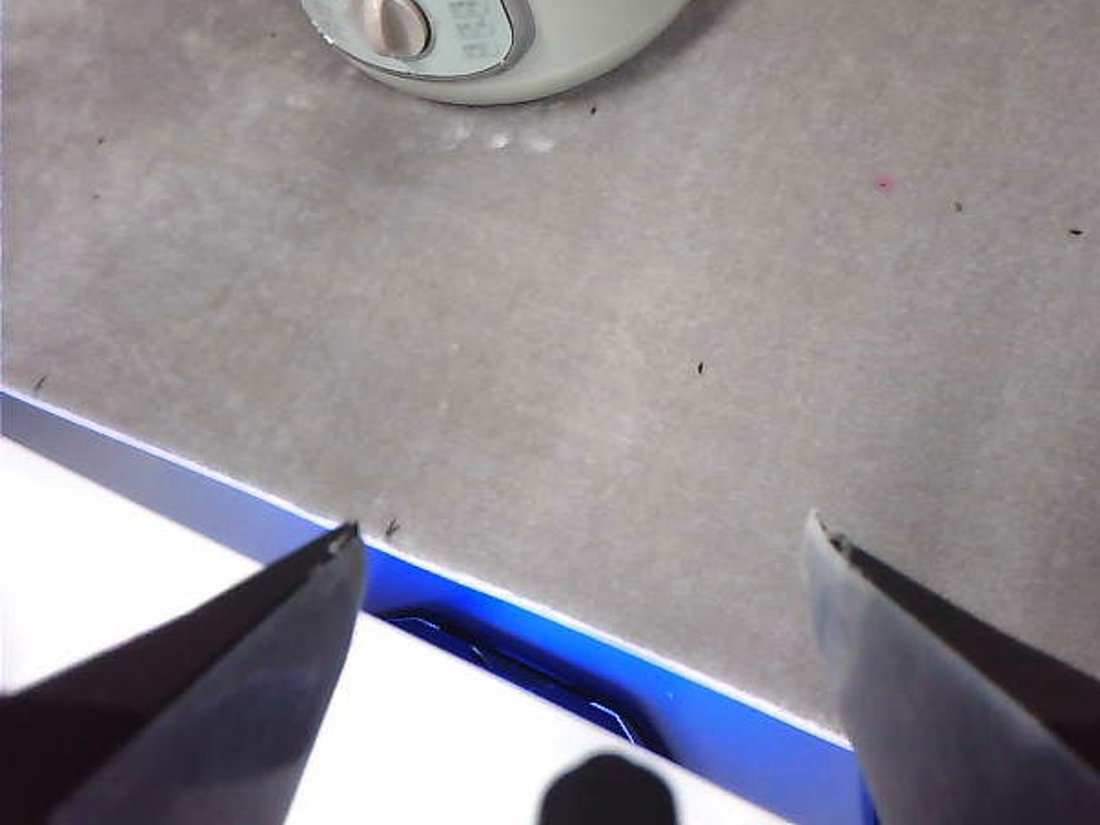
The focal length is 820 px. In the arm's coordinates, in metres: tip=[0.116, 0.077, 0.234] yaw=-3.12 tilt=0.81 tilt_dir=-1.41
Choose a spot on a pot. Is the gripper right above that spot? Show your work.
Pot: pixel (501, 13)
Going straight down, the gripper lands at: (665, 675)
Error right in the picture: about -0.064 m
Error up in the picture: about 0.276 m
Picture right, in the arm's axes = (cos(yaw), sin(yaw)) = (cos(-3.12), sin(-3.12)) = (-1.000, -0.022)
Picture up, in the arm's axes = (-sin(yaw), cos(yaw)) = (0.022, -1.000)
Move = error right * picture right + error up * picture up = -0.064 * (-1.000, -0.022) + 0.276 * (0.022, -1.000) = (0.070, -0.275) m
New position = tip + move = (0.116, 0.077) + (0.070, -0.275) = (0.186, -0.198) m
Length of the move = sqrt(0.070^2 + (-0.275)^2) = 0.284 m
Lined up (within 0.02 m)? 0.284 >= 0.02, so no
